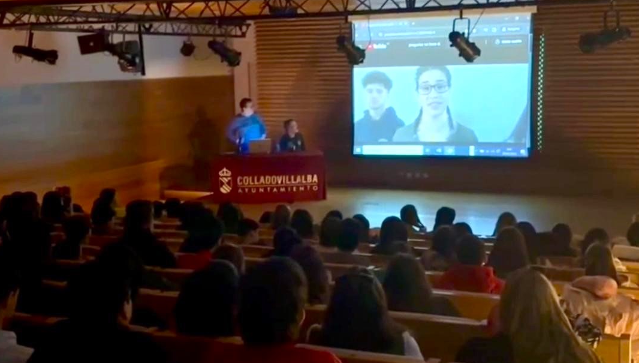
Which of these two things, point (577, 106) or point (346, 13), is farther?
point (577, 106)

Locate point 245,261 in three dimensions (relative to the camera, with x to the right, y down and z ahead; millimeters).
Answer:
(-419, 454, 4415)

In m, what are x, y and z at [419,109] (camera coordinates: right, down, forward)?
(1.47, -1.05, 11.52)

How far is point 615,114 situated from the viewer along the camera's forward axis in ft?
35.3

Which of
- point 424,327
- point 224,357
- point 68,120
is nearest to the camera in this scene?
point 224,357

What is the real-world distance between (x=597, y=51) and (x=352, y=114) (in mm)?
3606

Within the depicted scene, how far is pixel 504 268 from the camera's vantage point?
4.71 meters

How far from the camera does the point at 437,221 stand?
6.58 m

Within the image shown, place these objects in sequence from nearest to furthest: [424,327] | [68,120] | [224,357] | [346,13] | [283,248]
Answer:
1. [224,357]
2. [424,327]
3. [283,248]
4. [346,13]
5. [68,120]

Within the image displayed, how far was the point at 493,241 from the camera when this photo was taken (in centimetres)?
645

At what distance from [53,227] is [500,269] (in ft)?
11.7

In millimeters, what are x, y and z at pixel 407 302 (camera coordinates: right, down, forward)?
(403, 554, 3605)

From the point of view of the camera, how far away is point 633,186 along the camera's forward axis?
10654 millimetres

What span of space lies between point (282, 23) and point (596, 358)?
10354mm

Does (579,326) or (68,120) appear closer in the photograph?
(579,326)

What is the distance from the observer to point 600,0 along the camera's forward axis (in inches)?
304

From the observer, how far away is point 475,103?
11175mm

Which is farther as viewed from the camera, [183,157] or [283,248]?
[183,157]

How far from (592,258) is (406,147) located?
718 centimetres

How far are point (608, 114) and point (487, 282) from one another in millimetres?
7334

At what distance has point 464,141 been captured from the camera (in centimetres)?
1130

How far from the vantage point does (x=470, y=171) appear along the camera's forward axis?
1142cm

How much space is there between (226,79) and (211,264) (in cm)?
1034
